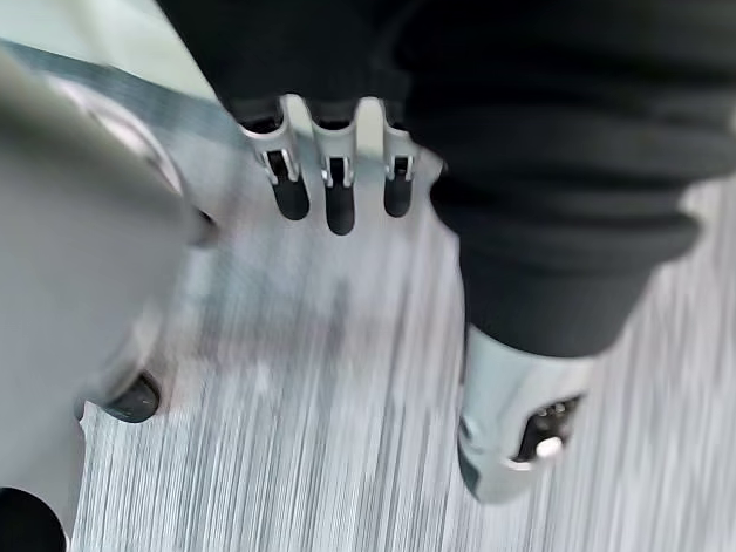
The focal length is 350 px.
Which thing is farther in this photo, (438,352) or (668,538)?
(668,538)

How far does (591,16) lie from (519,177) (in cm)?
2.2

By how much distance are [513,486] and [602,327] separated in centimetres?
3.5

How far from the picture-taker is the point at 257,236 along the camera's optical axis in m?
0.572

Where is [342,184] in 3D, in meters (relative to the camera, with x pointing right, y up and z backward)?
(-0.012, 0.044, -0.175)

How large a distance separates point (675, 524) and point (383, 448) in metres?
0.926

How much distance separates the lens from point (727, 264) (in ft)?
3.323

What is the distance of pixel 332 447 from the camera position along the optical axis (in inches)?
23.85

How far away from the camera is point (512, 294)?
61mm

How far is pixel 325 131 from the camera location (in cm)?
14.9

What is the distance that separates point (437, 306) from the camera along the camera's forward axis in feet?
2.207

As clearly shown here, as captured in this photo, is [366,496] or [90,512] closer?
[90,512]

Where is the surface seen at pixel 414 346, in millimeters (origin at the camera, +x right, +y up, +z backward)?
(86, -130, -656)

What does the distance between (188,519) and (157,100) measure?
2.024 feet

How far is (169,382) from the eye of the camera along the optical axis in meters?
0.531

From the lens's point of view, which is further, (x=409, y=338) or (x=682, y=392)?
(x=682, y=392)

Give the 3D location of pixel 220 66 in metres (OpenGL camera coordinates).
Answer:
(-0.042, 0.060, -0.105)

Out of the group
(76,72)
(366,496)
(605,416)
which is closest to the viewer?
(76,72)

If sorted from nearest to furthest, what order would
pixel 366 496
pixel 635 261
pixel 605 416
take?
pixel 635 261
pixel 366 496
pixel 605 416

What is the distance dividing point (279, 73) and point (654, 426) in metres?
1.173

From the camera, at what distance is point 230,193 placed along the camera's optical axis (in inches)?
22.08

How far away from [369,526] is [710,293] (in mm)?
1095

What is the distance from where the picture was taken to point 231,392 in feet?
1.827
